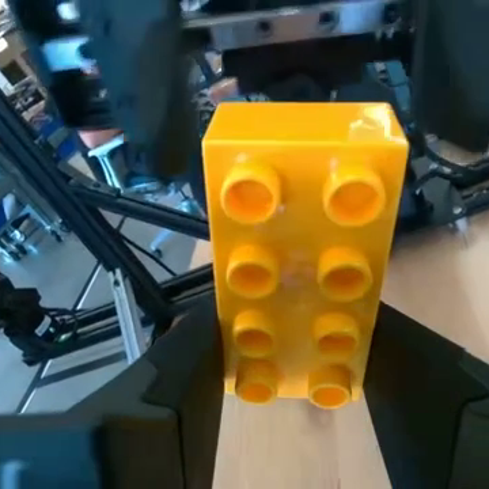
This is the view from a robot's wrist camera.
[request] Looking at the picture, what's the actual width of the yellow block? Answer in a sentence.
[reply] I'd say 3.1 cm.
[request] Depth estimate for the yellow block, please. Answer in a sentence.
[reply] It's roughly 7.8 cm from the lens.
